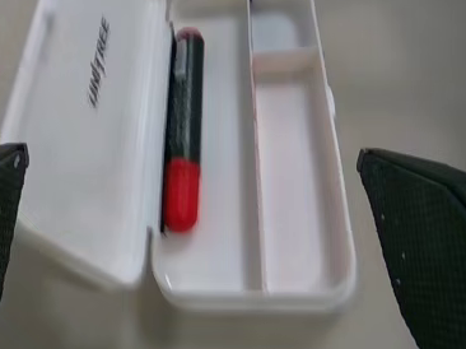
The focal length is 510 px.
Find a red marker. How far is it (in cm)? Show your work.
Location: (183, 130)
Opposite edges: (165, 131), (199, 132)
Apparent span = sqrt((199 - 165)^2 + (132 - 131)^2) = 34 px
Real span ≈ 1.7 cm
Distance = focal length * real span / apparent span = 510 * 1.7 / 34 = 25.5 cm
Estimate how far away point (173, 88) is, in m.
0.259
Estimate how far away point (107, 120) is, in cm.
21.2
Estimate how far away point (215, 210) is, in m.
0.228
